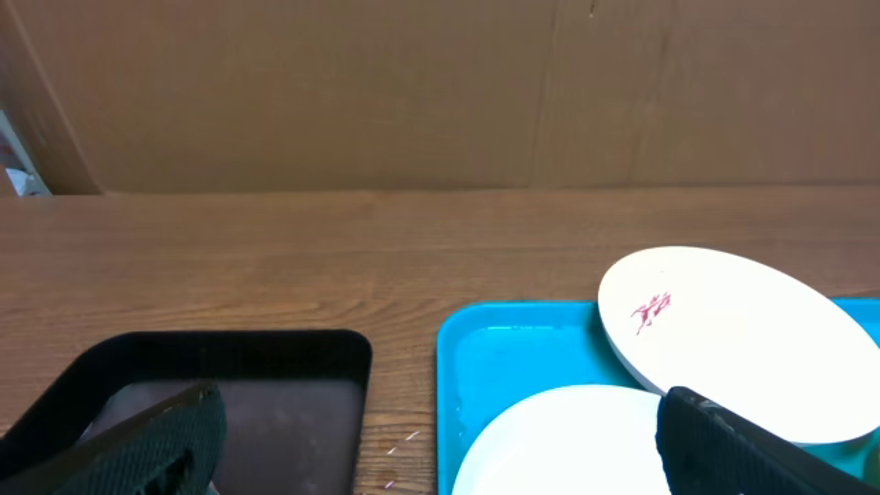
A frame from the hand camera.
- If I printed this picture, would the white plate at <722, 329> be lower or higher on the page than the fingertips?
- higher
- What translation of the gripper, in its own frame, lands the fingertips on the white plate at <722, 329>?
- 8.7 inches to the right, 5.5 inches down, 8.5 inches forward
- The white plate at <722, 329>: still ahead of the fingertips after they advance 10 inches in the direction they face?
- nope
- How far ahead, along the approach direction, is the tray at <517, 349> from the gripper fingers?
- 8.0 inches
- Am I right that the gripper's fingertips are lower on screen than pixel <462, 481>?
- nope
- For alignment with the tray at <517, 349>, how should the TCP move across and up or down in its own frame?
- 2.3 inches to the right, 5.8 inches down
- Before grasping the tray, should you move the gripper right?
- yep
